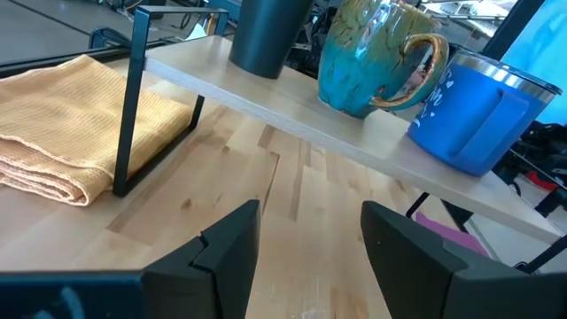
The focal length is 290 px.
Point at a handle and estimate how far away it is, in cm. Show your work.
Location: (507, 114)
Edge pixels: (474, 160), (515, 96)
Span in pixels = sqrt((515 - 474)**2 + (160 - 96)**2) = 76 px
Real span ~ 7.3 cm
Distance = focal length * real span / span in pixels = 290 * 7.3 / 76 = 27.9 cm
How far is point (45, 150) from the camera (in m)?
0.267
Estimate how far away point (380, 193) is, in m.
0.533
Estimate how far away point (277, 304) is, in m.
0.267
